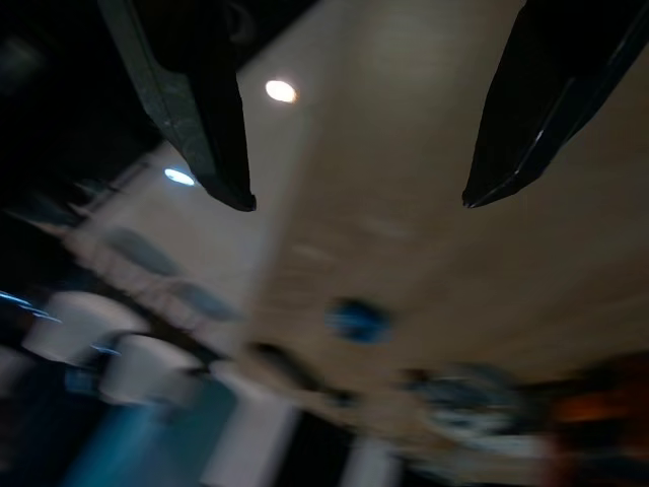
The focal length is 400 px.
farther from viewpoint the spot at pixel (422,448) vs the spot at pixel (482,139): the spot at pixel (422,448)
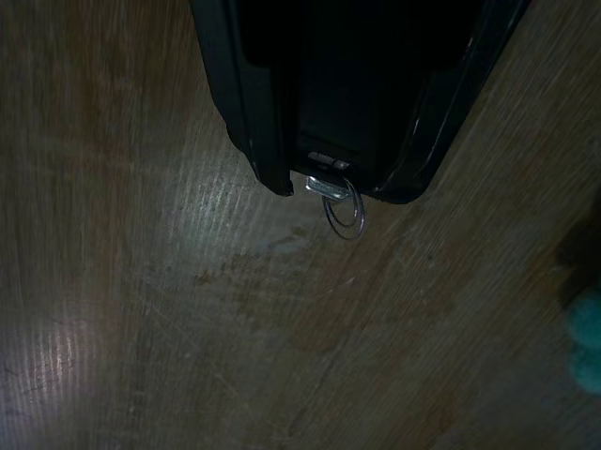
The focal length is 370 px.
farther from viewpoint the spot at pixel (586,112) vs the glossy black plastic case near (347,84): the spot at pixel (586,112)
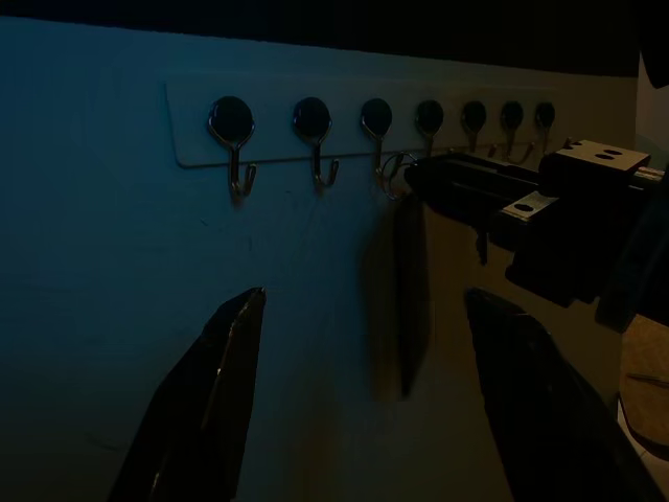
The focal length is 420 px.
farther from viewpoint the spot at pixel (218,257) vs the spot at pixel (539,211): the spot at pixel (218,257)
